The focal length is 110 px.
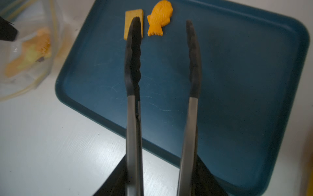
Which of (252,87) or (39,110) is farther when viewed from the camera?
(39,110)

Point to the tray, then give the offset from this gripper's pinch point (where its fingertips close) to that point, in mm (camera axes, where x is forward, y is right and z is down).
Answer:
(237,85), offset (80, 125, -67)

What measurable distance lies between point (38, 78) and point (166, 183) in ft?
1.014

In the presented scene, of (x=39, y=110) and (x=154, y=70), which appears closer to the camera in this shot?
(x=154, y=70)

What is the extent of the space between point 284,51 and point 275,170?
6.71 inches

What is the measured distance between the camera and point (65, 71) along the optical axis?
215mm

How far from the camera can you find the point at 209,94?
0.178m

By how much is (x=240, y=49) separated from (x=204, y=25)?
2.82 inches

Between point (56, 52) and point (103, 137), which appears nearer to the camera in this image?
point (103, 137)

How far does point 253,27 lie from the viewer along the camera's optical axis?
0.185m

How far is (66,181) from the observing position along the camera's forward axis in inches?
7.51

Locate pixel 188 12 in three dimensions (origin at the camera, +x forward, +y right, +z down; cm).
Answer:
(20.3, 5.4, -14.4)

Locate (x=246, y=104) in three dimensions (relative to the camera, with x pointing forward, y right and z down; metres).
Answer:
(0.170, 0.135, 0.011)

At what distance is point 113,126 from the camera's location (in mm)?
189

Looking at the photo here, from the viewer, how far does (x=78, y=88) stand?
0.207 meters

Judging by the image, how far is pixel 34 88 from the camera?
0.223 metres

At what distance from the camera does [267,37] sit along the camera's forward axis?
0.180m

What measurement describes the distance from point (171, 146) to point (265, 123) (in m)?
0.144
